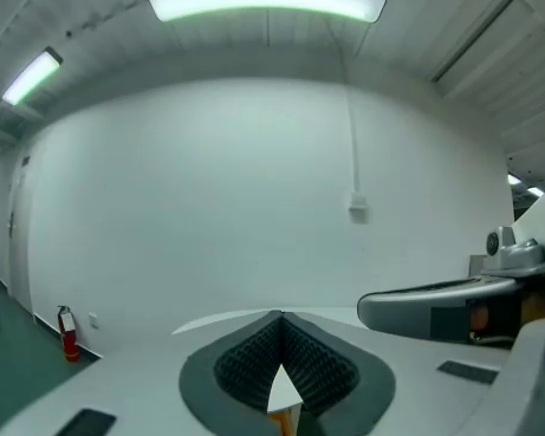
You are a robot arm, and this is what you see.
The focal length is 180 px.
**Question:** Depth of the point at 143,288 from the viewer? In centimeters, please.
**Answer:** 90.1 cm.

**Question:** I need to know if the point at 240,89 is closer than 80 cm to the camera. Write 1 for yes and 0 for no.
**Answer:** 0

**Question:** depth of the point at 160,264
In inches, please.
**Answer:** 36.1 in.

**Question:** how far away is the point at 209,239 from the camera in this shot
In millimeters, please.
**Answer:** 929 mm.

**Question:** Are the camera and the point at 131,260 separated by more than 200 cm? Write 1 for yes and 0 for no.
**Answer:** 0

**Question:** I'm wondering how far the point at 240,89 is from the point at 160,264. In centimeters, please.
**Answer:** 120.8 cm.

